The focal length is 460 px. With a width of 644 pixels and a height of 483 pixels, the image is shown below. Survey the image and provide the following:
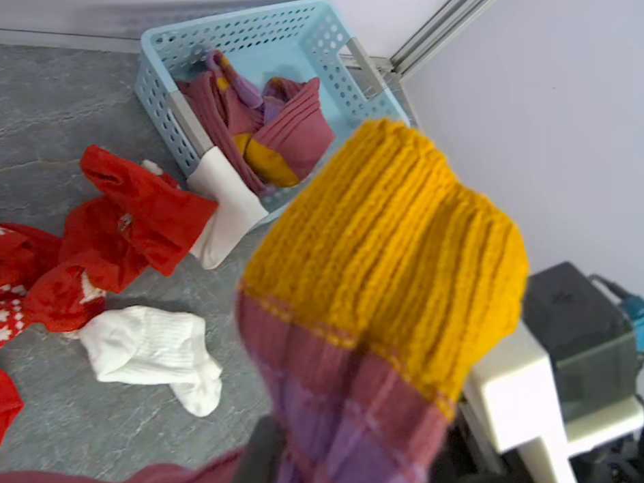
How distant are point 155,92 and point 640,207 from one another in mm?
603

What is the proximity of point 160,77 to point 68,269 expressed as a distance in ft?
0.590

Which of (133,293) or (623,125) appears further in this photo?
(623,125)

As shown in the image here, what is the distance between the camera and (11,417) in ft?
1.111

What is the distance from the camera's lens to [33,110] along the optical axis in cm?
41.7

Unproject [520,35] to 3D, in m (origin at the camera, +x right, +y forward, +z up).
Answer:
(0.296, 0.663, 0.291)

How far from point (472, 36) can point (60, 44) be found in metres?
0.592

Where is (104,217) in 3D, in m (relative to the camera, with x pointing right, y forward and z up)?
(-0.199, 0.416, 0.023)

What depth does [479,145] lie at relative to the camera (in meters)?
0.740

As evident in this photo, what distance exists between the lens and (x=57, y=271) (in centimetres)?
33.5

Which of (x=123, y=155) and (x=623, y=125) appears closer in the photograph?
(x=123, y=155)

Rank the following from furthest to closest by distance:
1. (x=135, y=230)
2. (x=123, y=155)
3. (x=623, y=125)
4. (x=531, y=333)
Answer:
(x=623, y=125) > (x=123, y=155) > (x=135, y=230) > (x=531, y=333)

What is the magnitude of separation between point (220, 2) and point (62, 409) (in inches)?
17.07

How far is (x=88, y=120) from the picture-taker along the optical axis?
1.455 ft

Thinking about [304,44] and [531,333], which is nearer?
[531,333]

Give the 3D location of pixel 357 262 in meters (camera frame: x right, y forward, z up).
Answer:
(0.005, 0.069, -0.003)

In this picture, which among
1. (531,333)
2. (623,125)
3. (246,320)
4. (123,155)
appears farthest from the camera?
(623,125)

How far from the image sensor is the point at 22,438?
0.347 meters

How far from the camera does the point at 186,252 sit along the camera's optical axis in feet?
1.378

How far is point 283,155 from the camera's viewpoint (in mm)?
522

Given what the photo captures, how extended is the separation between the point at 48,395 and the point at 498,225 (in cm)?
39.2

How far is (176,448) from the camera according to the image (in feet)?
1.326

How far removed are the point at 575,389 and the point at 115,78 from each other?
49.3 cm
